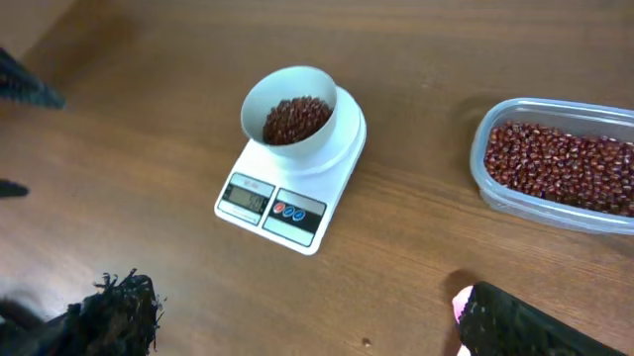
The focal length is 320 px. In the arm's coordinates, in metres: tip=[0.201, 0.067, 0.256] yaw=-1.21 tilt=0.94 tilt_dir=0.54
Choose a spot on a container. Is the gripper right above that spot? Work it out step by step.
Container: at (557, 163)
Spot straight below the gripper: (377, 334)
Error right in the image ≈ 0.193 m
Error up in the image ≈ 0.152 m
Image right, in the arm's axes = (cos(yaw), sin(yaw)) = (cos(-1.21), sin(-1.21)) = (0.353, -0.936)
Image up, in the arm's axes = (-sin(yaw), cos(yaw)) = (0.936, 0.353)
Move = error right × image right + error up × image up = 0.193 × (0.353, -0.936) + 0.152 × (0.936, 0.353) = (0.210, -0.127) m
Target = tip + move = (0.201, 0.067) + (0.210, -0.127) = (0.411, -0.060) m
Length of the move = √(0.210² + (-0.127)²) = 0.245 m
Lined up (within 0.02 m)? 0.245 ≥ 0.02, so no
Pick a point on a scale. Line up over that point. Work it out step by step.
Scale: at (287, 201)
Spot straight below the gripper: (377, 334)
Error right in the image ≈ -0.095 m
Error up in the image ≈ 0.147 m
Image right, in the arm's axes = (cos(yaw), sin(yaw)) = (cos(-1.21), sin(-1.21)) = (0.353, -0.936)
Image up, in the arm's axes = (-sin(yaw), cos(yaw)) = (0.936, 0.353)
Move = error right × image right + error up × image up = -0.095 × (0.353, -0.936) + 0.147 × (0.936, 0.353) = (0.104, 0.141) m
Target = tip + move = (0.201, 0.067) + (0.104, 0.141) = (0.305, 0.208) m
Length of the move = √(0.104² + 0.141²) = 0.175 m
Already lined up (within 0.02 m)? 0.175 ≥ 0.02, so no
